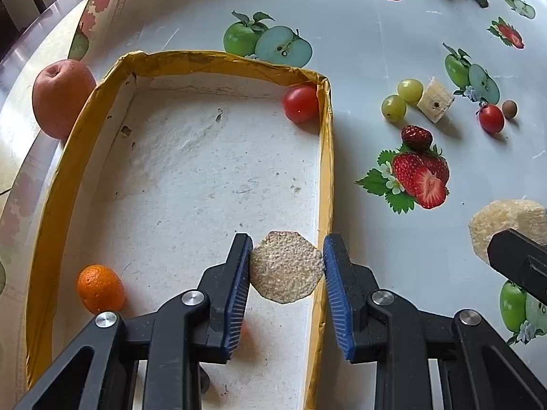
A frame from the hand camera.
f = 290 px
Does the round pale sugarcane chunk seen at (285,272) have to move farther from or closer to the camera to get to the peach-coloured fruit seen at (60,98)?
Farther.

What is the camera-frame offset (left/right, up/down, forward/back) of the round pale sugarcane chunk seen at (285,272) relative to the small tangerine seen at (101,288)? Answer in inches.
Right 4.6 inches; up 1.4 inches; back 1.5 inches.

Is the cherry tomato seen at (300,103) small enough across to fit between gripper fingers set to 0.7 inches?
No.

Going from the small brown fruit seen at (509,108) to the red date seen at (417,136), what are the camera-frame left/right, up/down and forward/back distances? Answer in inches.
Left 6.0 inches; down 1.7 inches; back 1.3 inches.

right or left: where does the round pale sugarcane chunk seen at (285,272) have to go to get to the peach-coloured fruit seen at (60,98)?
Left.

